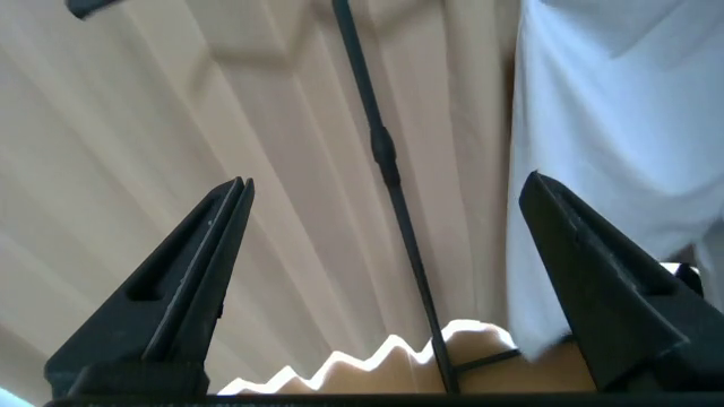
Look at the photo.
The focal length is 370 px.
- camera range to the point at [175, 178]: 75cm
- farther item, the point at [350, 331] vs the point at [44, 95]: the point at [350, 331]
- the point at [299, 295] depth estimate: 105cm
